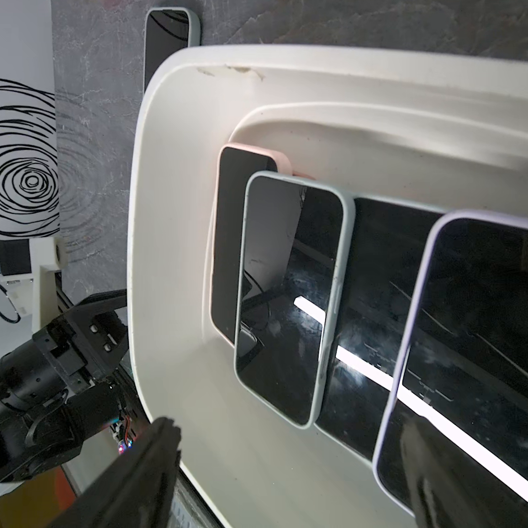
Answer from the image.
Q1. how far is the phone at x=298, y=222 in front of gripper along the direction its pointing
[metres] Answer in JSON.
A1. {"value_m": 0.103}

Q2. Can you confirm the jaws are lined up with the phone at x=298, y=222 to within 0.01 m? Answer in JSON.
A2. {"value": false}

